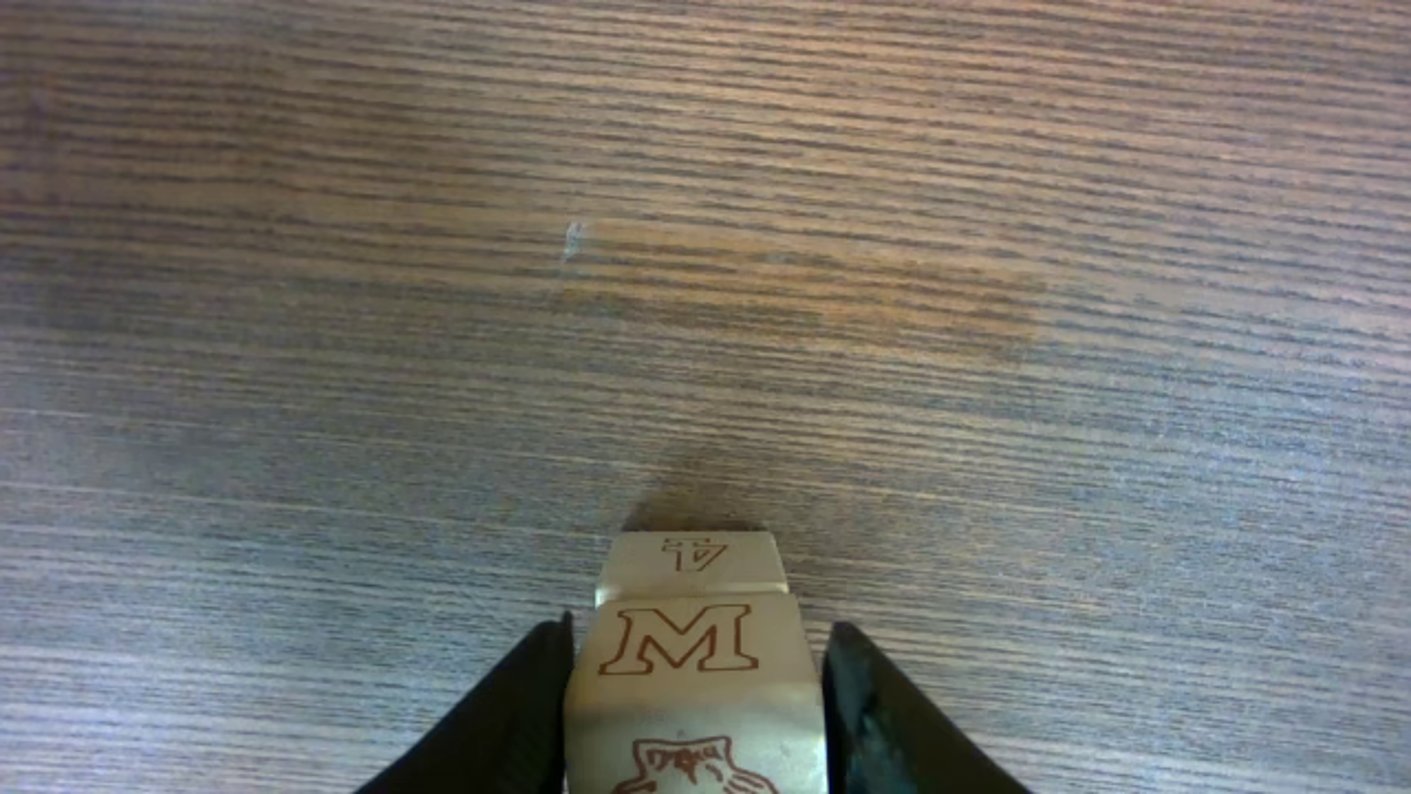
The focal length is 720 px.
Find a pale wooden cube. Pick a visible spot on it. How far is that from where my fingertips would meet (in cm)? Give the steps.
Where the fingertips would meet: pixel (697, 658), depth ~ 9.5 cm
Pale wooden cube: pixel (693, 704), depth ~ 7.9 cm
Ahead = object depth - fingertip depth = 7.9 - 9.5 = -1.6 cm
Right of the fingertips ~ 0.0 cm
Down from the fingertips ~ -0.1 cm
Total distance = sqrt(ahead**2 + right**2 + down**2) = sqrt((-1.6)**2 + 0.0**2 + (-0.1)**2) = 1.6 cm
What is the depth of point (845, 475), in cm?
13.9
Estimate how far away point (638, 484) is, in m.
0.140
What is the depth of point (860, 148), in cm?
13.2
